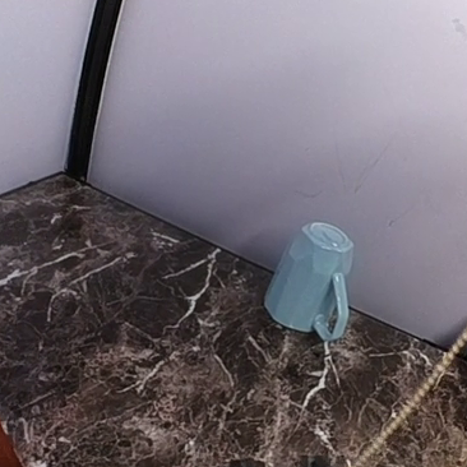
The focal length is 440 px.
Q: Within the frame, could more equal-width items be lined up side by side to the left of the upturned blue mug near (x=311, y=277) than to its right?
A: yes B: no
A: A
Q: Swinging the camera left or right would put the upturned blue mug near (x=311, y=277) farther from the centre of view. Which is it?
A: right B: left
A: B
